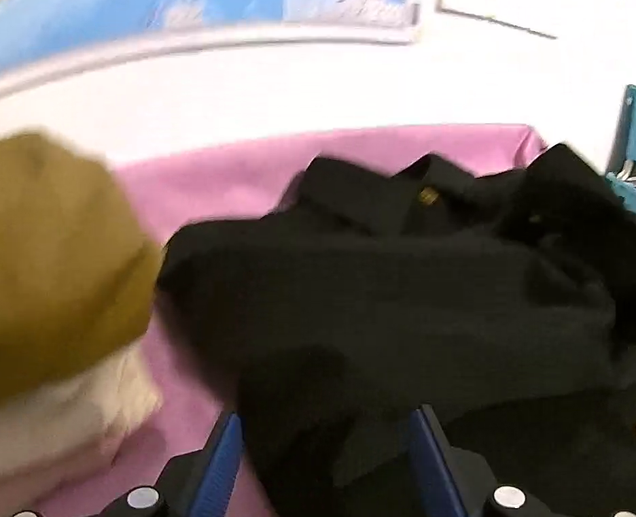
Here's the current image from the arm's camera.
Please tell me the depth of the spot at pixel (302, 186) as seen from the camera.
Its depth is about 36.5 centimetres.
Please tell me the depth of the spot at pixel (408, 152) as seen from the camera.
Its depth is about 46.5 centimetres.
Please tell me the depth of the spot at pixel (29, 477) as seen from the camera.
Its depth is about 13.1 centimetres.
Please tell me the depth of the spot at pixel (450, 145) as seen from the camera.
Its depth is about 49.4 centimetres.
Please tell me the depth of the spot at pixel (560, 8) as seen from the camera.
Its depth is about 47.2 centimetres.
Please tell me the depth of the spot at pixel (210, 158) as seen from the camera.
Its depth is about 36.9 centimetres.
